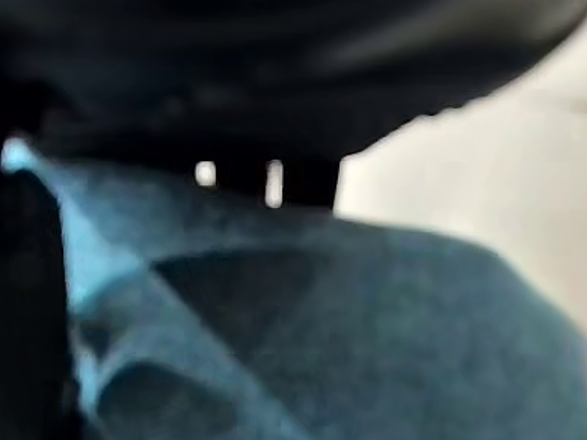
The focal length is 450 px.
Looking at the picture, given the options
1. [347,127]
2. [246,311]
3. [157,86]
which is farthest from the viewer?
[246,311]

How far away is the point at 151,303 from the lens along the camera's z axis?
0.098 metres

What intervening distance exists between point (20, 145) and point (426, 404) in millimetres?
103

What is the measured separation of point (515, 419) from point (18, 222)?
11.9 centimetres

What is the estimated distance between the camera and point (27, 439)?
0.082m

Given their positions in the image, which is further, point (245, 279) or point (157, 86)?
point (245, 279)

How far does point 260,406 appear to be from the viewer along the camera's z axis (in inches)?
3.85

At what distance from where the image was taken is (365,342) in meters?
0.110

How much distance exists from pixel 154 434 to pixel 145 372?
0.046 feet

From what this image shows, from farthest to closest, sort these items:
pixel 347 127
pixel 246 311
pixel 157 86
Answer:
1. pixel 246 311
2. pixel 347 127
3. pixel 157 86

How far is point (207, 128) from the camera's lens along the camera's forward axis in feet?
0.253

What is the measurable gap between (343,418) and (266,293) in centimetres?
3.3

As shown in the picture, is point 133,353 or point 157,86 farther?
point 133,353

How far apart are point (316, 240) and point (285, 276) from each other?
0.012 metres

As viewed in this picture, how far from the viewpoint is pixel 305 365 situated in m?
0.104

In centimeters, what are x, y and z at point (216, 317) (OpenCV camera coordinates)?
(-1.8, 2.2, 10.2)

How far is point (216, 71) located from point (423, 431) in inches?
3.61

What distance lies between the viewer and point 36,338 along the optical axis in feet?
0.256

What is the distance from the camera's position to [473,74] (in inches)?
2.90

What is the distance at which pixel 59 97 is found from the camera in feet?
0.201

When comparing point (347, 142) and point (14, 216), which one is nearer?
point (14, 216)

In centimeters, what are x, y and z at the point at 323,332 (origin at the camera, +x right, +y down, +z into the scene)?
(0.7, 2.6, 10.8)

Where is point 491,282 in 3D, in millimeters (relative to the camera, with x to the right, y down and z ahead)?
(52, 17, 129)
